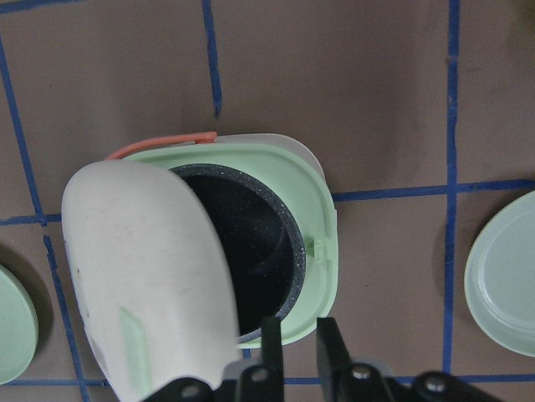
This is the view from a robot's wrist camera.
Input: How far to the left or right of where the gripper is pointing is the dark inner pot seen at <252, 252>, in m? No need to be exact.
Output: Left: 0.03 meters
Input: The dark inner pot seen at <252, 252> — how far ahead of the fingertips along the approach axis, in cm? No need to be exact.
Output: 21 centimeters
